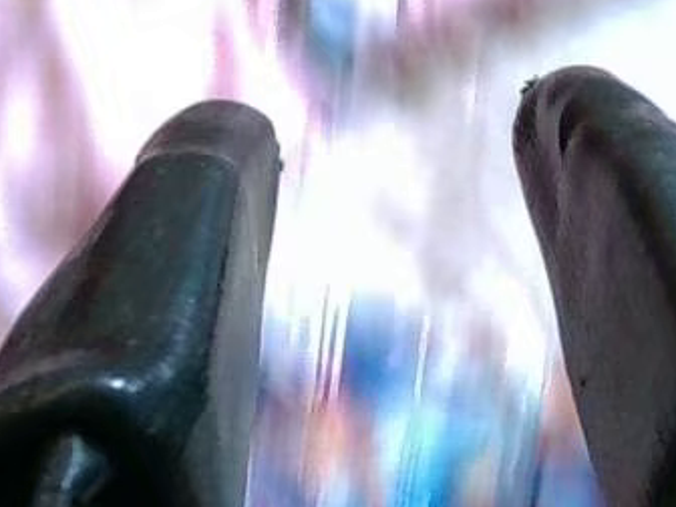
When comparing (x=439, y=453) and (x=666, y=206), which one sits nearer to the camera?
(x=666, y=206)

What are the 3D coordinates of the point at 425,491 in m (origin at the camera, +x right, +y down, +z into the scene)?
(0.035, 0.095, 0.321)

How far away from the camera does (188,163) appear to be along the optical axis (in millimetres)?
73

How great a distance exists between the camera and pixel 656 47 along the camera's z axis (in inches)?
16.28

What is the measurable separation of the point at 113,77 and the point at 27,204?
71mm

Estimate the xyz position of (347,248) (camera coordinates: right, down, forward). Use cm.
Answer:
(0.4, -0.3, 38.5)

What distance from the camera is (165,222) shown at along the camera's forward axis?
0.07m

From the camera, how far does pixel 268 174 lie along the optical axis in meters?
0.09

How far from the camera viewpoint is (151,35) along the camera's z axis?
15.16 inches

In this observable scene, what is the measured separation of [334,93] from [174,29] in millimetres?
86

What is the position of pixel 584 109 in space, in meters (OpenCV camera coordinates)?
(0.025, -0.015, 0.080)

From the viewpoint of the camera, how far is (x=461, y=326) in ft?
1.17

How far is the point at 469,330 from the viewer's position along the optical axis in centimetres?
35.4

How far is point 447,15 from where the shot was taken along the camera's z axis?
1.376 ft

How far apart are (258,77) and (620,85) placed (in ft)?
1.07

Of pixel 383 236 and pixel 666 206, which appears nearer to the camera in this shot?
pixel 666 206

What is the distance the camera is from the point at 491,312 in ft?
1.18

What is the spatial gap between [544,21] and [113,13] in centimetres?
22.7

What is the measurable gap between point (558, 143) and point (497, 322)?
27.8 centimetres

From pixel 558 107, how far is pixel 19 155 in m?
0.31
